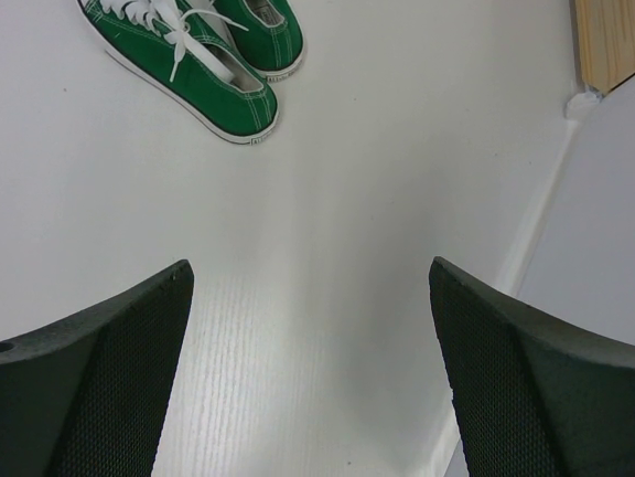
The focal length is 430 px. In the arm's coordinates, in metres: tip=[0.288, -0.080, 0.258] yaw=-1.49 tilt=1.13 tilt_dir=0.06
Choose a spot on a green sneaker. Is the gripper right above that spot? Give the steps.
Green sneaker: at (150, 30)
Spot straight below the gripper: (298, 302)
Offset right in the picture ~ -0.135 m
Offset up in the picture ~ 0.235 m
Picture right, in the arm's axes = (cos(yaw), sin(yaw)) = (cos(-1.49), sin(-1.49)) = (0.081, -0.997)
Picture up, in the arm's axes = (-sin(yaw), cos(yaw)) = (0.997, 0.081)
Move = offset right * picture right + offset up * picture up = -0.135 * (0.081, -0.997) + 0.235 * (0.997, 0.081) = (0.223, 0.154) m
Goal = tip + move = (0.288, -0.080) + (0.223, 0.154) = (0.511, 0.074) m
Distance to move = sqrt(0.223**2 + 0.154**2) = 0.271 m
Lined up (within 0.02 m)? 0.271 >= 0.02, so no
